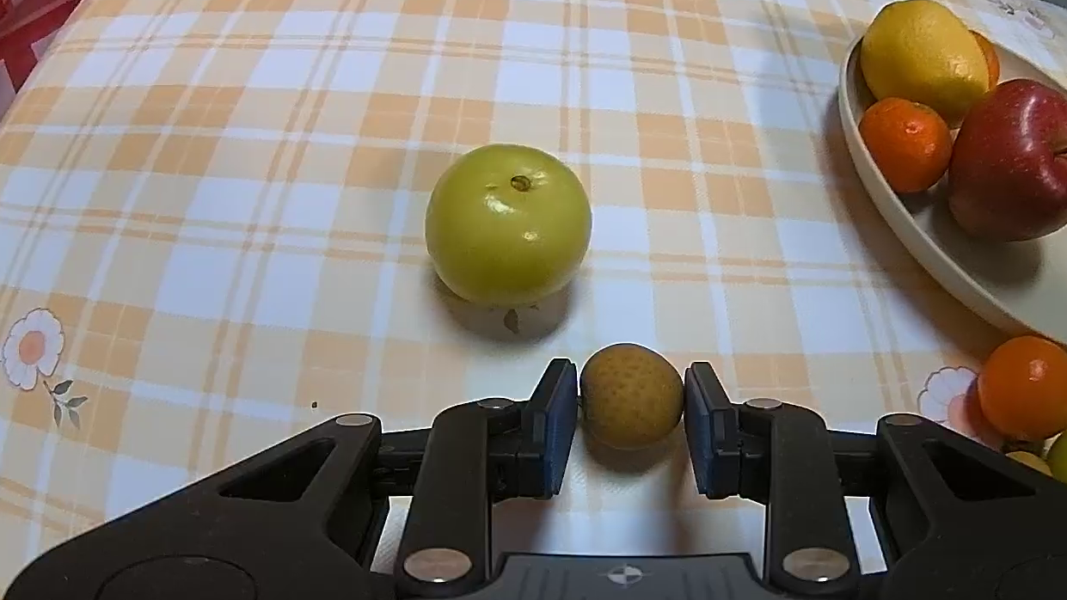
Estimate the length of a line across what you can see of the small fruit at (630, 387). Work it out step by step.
Actual span ≈ 2.6 cm
Edge pixels: (624, 343), (639, 450)
Span in the image = √((639 - 624)² + (450 - 343)²) = 108 px
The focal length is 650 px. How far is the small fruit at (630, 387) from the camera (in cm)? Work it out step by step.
Depth = focal length × actual span / span in the image = 650 × 2.6 / 108 = 15.6 cm
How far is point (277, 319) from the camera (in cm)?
17.3
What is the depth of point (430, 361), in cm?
17.6
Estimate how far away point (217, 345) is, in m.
0.16
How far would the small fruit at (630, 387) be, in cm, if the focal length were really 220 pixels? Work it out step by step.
Depth = focal length × actual span / span in the image = 220 × 2.6 / 108 = 5.3 cm
